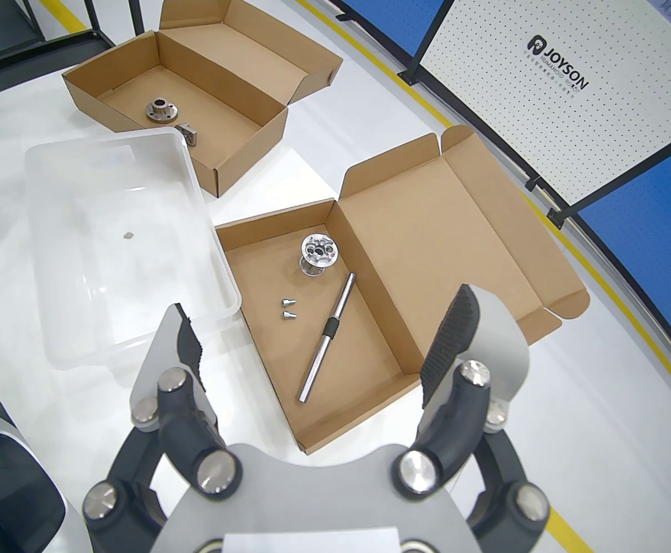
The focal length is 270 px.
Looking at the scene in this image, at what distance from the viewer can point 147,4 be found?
54.74 inches

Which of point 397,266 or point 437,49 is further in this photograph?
point 437,49

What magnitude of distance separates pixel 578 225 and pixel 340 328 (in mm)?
2065

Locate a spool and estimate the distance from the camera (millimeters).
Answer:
(314, 255), 411 millimeters

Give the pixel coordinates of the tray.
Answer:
[209, 227]

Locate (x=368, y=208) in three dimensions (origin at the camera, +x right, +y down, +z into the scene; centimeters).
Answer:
(5.1, -10.9, 44.9)

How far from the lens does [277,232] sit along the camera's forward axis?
17.63 inches

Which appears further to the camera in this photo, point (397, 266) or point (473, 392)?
point (397, 266)

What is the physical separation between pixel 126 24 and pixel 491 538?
2200 millimetres

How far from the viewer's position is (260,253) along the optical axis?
0.434 m

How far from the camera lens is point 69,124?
1.380ft

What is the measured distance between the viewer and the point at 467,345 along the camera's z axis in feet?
0.262

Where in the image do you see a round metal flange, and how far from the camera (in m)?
(158, 110), 0.469 m

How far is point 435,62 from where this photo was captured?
5.490ft

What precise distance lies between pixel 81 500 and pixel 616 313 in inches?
93.67

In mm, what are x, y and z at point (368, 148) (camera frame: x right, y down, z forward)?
(170, -694, 1464)

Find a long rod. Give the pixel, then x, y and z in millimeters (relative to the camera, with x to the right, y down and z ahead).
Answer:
(325, 339), at (-18, 100, 406)

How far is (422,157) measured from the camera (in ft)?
1.512

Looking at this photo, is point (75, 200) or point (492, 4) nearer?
point (75, 200)

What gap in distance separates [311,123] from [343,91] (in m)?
0.385

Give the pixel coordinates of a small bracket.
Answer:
(188,133)

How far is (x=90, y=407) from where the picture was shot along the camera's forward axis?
297mm
